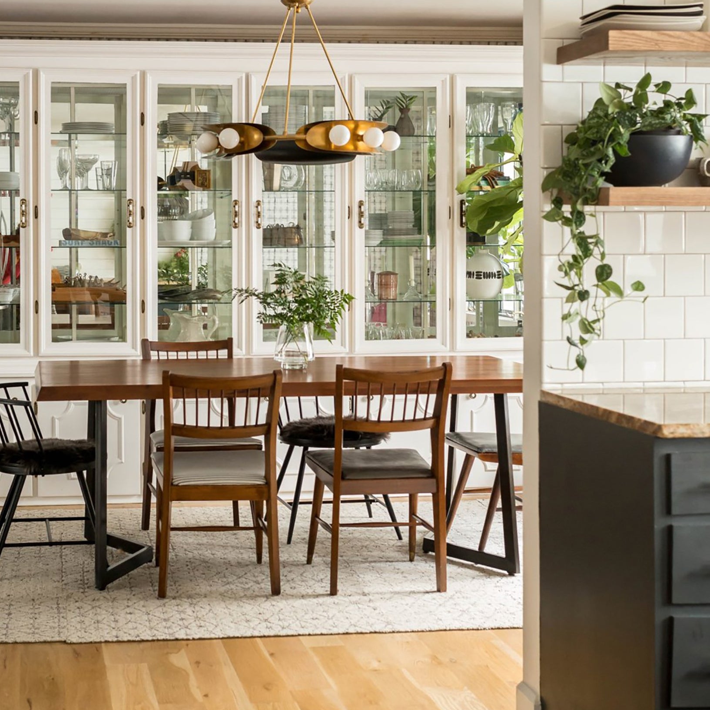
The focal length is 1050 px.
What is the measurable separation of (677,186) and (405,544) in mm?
2496

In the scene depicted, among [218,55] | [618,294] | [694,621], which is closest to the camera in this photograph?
[694,621]

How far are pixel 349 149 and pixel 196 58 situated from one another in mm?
1608

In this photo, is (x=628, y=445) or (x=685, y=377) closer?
(x=628, y=445)

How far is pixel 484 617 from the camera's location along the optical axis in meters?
3.66

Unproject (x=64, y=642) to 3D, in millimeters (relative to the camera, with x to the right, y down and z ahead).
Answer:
(-940, 929, 3427)

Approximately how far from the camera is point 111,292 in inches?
218

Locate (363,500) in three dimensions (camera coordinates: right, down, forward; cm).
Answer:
(4, 68, 491)

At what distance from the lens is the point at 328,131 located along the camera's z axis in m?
4.19

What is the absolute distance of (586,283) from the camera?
8.62 feet

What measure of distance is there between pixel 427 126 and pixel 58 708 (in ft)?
12.2

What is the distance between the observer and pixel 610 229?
103 inches

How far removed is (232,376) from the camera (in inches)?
166

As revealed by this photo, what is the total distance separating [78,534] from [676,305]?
317cm

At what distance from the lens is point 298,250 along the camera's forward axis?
566cm

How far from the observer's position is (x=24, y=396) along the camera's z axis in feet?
17.7

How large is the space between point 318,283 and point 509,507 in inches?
54.0

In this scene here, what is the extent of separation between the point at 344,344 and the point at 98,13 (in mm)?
2205

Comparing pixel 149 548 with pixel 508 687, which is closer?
pixel 508 687

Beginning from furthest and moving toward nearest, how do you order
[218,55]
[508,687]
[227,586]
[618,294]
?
[218,55], [227,586], [508,687], [618,294]

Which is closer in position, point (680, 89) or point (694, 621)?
point (694, 621)

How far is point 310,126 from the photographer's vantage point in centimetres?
422

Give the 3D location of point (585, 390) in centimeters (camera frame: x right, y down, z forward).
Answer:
(58, 9, 261)
